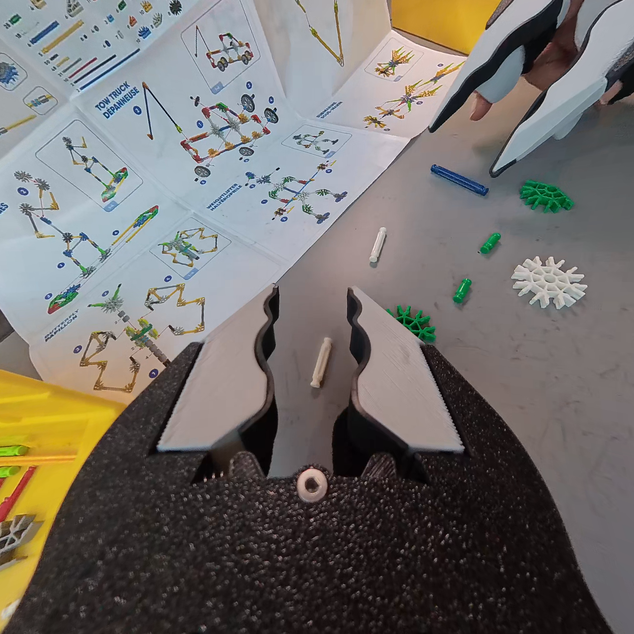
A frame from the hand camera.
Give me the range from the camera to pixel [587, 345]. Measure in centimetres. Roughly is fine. 15 centimetres from the camera.
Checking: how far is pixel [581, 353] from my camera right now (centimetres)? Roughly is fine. Pixel [581, 353] sits about 15 centimetres away.
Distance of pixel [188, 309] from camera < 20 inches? yes
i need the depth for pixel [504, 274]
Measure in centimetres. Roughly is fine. Depth: 18 centimetres.
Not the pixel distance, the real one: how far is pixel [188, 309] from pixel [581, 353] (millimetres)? 265 millimetres
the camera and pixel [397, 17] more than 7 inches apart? yes
